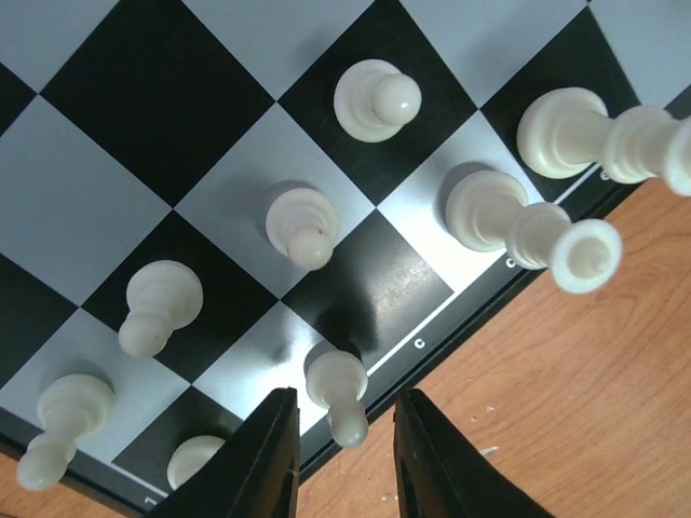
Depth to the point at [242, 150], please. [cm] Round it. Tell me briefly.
Its depth is about 9 cm.
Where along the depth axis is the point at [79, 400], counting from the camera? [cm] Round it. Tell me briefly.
9 cm or so.
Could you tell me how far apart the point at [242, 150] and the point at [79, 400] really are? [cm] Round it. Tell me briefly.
~7 cm
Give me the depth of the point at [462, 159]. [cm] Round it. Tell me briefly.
Close to 10 cm.
